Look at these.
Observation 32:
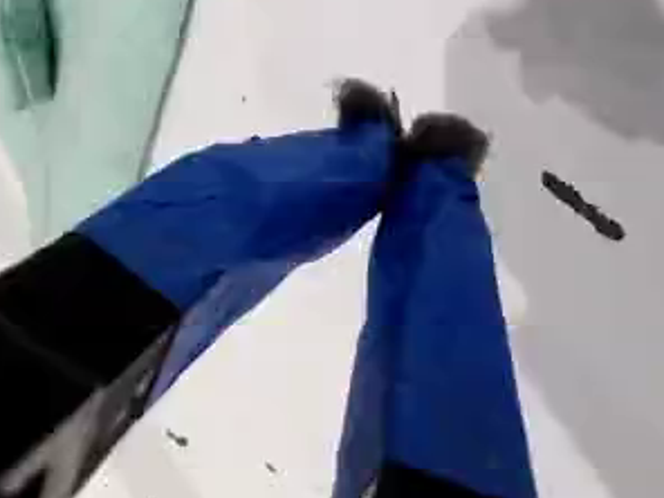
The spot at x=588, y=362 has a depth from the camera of 174 mm.
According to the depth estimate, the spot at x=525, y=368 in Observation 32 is 185 mm from the camera.
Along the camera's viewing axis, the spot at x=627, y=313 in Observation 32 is 165 mm out.
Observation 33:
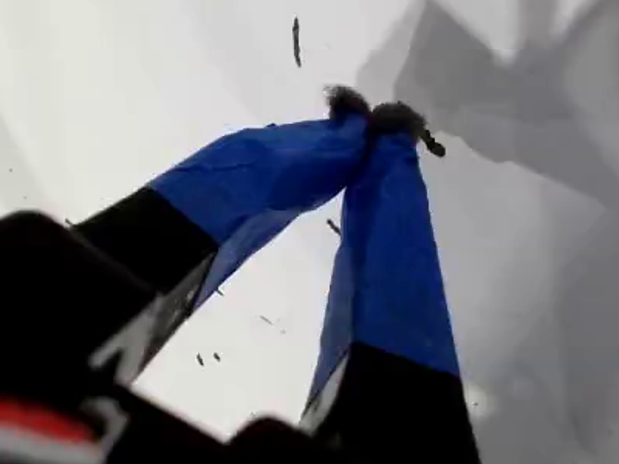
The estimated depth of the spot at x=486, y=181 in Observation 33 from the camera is 160 mm.
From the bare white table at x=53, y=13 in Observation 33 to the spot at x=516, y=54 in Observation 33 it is 179 mm.
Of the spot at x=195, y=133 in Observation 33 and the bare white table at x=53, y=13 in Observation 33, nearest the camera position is the spot at x=195, y=133 in Observation 33.
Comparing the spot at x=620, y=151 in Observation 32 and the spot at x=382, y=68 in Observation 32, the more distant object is the spot at x=382, y=68 in Observation 32.
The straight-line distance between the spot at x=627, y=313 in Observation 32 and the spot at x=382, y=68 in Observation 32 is 64 mm.
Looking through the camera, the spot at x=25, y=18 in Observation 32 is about 302 mm away.
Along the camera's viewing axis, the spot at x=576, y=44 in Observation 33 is 137 mm out.
